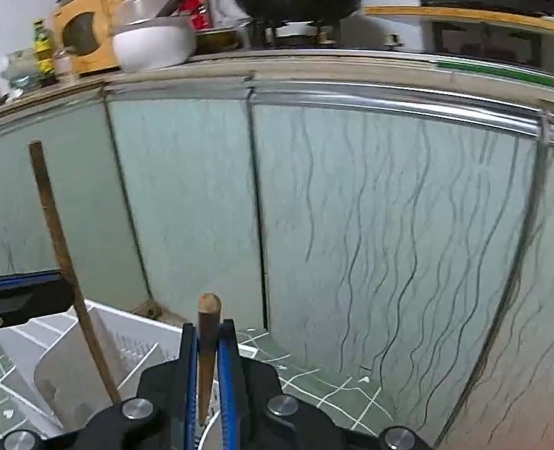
how much further is pixel (297, 40) than the white slotted utensil holder at pixel (114, 343) from the cam
[mm] Roughly is fine. Just the number.
554
Give me the depth of pixel (498, 238). [mm] Roughly is fine. Just the number.
439
Between pixel (487, 325) and pixel (242, 138), what's closest to the camera?
pixel (487, 325)
How much distance lies between the white slotted utensil holder at pixel (114, 343) and pixel (113, 335), point to point (mm)? Roughly is fine. Just the number.
10
How far does the camera sit from pixel (113, 335) (mm)? Roughly is fine. Just the number.
270
I want the depth gap: how far behind pixel (37, 343) is pixel (406, 248) (mm)? Roughly is fine. Just the number.
315
Could you tell me how far apart pixel (242, 138) and pixel (297, 40) really are (mm)? Roughly is fine. Just the number.
367
How far is pixel (406, 248) located from pixel (498, 238) (mm)? Roughly is fine. Just the number.
144
